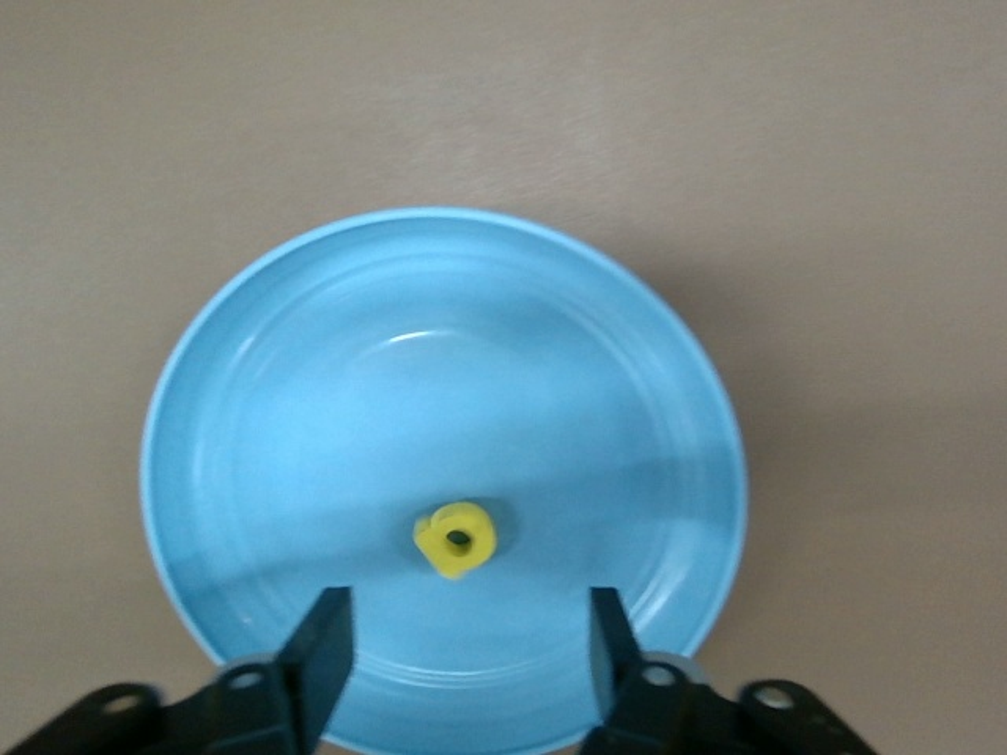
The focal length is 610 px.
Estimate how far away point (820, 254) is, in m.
0.201
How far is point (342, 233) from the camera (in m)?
0.182
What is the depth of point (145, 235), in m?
0.204
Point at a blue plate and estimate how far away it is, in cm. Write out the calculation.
Position in the image: (317, 395)
Edges: (140, 481), (746, 481)
Span in pixels = 746 - 140 = 606 px
Physical span ~ 19.6 cm
Distance from the camera = focal length * physical span / span in pixels = 610 * 19.6 / 606 = 19.7 cm
